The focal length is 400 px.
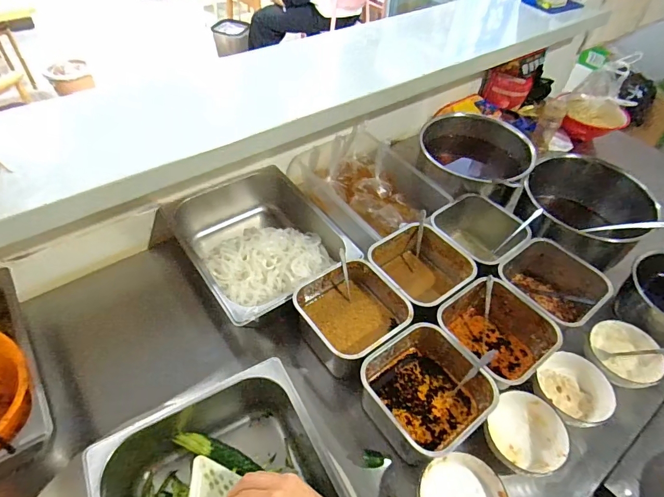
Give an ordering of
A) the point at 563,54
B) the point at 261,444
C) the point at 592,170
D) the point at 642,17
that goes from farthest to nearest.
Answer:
the point at 642,17 → the point at 563,54 → the point at 592,170 → the point at 261,444

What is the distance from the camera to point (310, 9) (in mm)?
2556

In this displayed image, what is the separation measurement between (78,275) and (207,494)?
21.55 inches

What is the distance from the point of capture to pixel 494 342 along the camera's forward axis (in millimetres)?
702

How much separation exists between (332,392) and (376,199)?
17.15 inches

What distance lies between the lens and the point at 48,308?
757 mm

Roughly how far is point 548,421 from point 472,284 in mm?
236

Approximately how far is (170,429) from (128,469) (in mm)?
68

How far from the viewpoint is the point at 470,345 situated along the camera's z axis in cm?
69.1

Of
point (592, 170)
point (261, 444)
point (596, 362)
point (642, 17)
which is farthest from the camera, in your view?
point (642, 17)

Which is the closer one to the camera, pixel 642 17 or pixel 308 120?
pixel 308 120

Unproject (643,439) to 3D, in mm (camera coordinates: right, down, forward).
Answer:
(503, 308, 645)

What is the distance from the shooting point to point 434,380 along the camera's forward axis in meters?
0.632

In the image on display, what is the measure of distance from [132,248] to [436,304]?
614 mm

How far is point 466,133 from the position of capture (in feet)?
3.109

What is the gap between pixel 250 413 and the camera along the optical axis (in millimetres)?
616

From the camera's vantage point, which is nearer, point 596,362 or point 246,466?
point 246,466

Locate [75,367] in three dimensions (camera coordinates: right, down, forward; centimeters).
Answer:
(-46.0, 21.4, 71.7)

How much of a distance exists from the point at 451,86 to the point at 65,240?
1.081 meters

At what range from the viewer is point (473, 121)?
36.68 inches

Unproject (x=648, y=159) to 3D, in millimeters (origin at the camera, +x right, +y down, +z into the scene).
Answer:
(939, -264, 1188)

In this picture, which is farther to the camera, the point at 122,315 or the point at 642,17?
the point at 642,17

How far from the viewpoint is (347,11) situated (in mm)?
2566
